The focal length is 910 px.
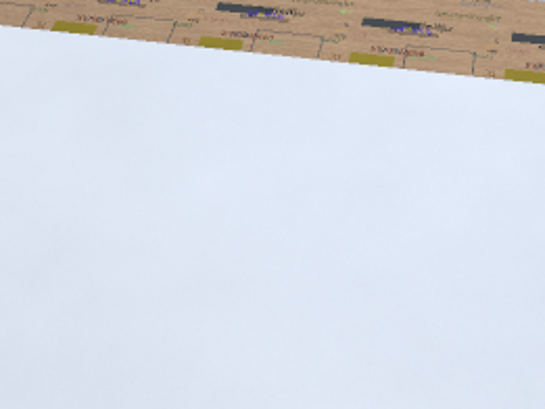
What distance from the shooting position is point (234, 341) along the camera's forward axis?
203mm

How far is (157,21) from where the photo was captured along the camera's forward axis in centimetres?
149.9

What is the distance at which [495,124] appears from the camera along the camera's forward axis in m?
0.237

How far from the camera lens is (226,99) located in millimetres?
251

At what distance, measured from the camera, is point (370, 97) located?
24.7cm

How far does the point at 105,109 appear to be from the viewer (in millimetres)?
251
